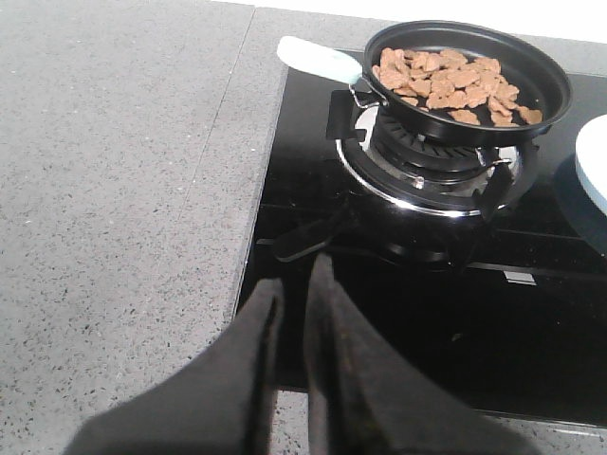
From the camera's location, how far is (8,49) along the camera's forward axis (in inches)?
20.37

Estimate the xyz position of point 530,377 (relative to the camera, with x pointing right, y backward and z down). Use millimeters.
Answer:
(141, -292, 106)

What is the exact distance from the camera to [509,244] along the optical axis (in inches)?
14.39

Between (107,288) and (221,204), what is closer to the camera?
(107,288)

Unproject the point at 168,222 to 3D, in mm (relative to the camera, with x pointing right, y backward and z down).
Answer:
(-106, -364, 12)

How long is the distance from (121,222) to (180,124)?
12.8 centimetres

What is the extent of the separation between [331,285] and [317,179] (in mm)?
289

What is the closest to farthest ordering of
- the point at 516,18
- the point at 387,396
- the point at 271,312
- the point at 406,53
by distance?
the point at 387,396, the point at 271,312, the point at 406,53, the point at 516,18

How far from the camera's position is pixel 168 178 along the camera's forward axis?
396mm

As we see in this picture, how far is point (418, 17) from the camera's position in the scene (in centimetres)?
63.0

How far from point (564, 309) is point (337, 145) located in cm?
22.1

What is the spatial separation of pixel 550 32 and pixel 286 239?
51.1cm

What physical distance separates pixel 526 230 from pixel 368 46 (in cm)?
20.0

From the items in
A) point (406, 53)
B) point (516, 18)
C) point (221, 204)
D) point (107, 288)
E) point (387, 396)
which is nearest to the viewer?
point (387, 396)

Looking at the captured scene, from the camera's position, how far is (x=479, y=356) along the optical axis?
299mm

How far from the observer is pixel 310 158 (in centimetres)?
42.1

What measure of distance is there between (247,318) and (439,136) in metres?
0.27

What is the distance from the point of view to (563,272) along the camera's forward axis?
35.0 centimetres

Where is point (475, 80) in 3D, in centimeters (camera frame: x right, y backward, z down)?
(14.2, -38.9, -10.5)

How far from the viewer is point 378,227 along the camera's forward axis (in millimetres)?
368

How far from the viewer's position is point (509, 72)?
41.9 cm

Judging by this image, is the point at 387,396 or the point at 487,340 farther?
the point at 487,340

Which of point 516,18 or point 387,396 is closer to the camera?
point 387,396
